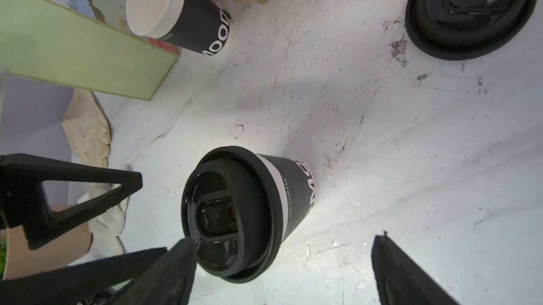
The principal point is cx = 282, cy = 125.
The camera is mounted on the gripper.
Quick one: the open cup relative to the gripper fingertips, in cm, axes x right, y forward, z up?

(-11.3, 14.2, 16.3)

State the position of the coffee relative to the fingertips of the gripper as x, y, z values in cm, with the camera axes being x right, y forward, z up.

(-2.2, 4.1, 0.4)

